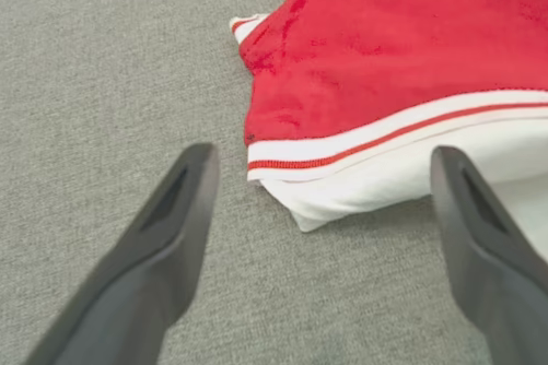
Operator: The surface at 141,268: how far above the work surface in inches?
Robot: 4
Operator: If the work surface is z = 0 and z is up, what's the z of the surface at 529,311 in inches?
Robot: 4
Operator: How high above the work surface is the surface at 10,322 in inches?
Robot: 0
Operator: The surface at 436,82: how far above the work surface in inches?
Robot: 1
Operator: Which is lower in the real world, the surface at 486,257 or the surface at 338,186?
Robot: surface at 338,186
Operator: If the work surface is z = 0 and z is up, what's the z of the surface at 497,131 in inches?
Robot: 2
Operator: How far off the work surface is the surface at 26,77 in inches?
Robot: 0
